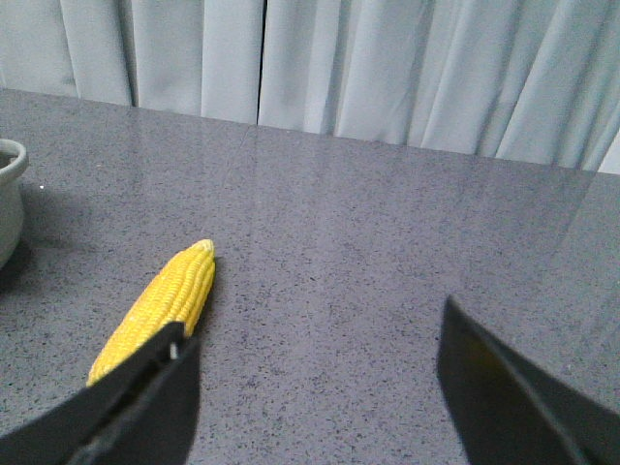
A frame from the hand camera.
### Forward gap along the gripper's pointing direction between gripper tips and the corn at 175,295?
22.3 centimeters

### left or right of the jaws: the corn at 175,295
Left

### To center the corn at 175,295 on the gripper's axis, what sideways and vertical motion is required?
10.5 centimeters left, 11.0 centimeters down

